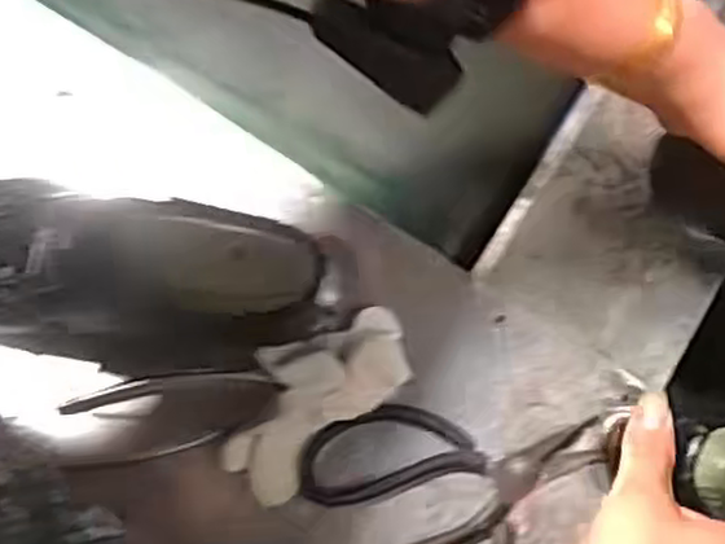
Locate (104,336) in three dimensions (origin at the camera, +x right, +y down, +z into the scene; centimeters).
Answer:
(-13.9, 3.5, 48.8)

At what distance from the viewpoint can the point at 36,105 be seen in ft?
1.86

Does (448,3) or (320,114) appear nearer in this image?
(448,3)

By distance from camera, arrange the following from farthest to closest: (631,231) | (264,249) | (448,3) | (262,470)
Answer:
1. (631,231)
2. (262,470)
3. (264,249)
4. (448,3)

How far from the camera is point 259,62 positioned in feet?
1.85

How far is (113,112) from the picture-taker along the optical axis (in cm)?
55.8

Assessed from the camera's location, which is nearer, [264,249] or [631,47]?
[631,47]

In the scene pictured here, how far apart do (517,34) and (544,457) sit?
0.800 ft

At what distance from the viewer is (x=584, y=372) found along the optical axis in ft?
1.73

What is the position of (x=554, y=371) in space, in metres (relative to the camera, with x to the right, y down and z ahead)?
(0.111, 0.057, 0.527)

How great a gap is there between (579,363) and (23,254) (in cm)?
31.4

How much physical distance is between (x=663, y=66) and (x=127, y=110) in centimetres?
32.0

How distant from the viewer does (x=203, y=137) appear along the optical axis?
54.3 cm

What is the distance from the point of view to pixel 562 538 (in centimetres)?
50.6

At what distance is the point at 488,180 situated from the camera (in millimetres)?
569

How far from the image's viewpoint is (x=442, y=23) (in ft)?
1.21

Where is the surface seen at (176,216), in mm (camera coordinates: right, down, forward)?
(-94, -28, 455)

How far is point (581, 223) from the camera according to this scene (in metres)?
0.56

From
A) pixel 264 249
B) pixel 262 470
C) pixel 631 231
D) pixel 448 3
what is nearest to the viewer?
pixel 448 3

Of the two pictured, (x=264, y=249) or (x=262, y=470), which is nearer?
(x=264, y=249)

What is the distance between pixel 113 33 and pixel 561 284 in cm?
31.4

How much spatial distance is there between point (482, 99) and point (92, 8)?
0.24m

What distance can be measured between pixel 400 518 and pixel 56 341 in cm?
21.3
